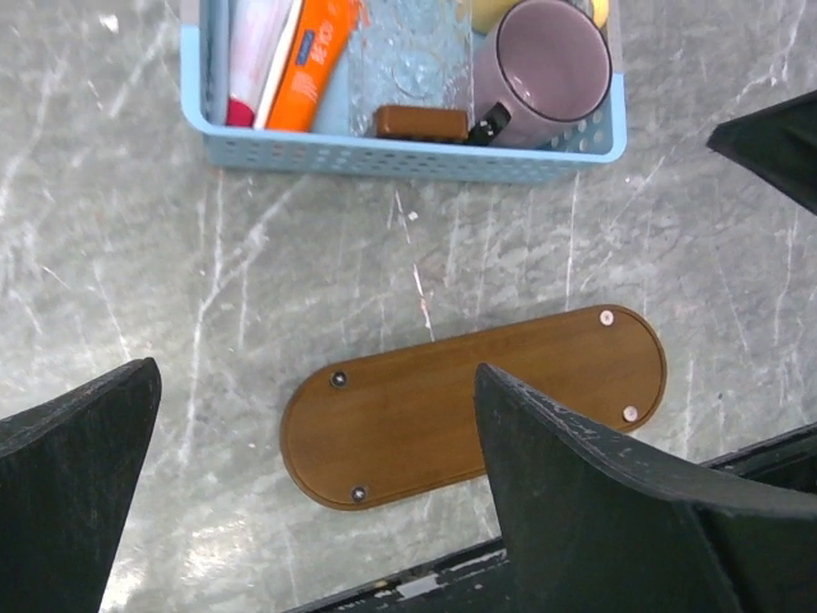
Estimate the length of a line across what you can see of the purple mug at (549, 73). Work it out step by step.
Real size ≈ 9.5 cm
Edge pixels: (472, 71), (610, 76)
Size in the image = √((610 - 472)² + (76 - 71)²) = 138 px
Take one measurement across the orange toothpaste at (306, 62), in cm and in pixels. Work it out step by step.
Real size ≈ 3.2 cm
Edge pixels: (289, 57), (332, 71)
Size in the image = √((332 - 289)² + (71 - 57)²) = 45 px
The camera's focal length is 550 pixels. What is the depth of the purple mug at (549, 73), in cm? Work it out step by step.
Distance = focal length · real size / size in the image = 550 · 9.5 / 138 = 37.9 cm
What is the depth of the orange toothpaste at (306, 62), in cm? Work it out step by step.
Distance = focal length · real size / size in the image = 550 · 3.2 / 45 = 39.1 cm
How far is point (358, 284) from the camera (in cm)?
41.3
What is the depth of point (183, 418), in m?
0.38
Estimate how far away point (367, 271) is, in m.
0.42
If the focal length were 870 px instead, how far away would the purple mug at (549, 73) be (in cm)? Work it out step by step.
Distance = focal length · real size / size in the image = 870 · 9.5 / 138 = 59.9 cm
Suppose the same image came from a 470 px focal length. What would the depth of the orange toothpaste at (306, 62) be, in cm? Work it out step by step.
Distance = focal length · real size / size in the image = 470 · 3.2 / 45 = 33.4 cm
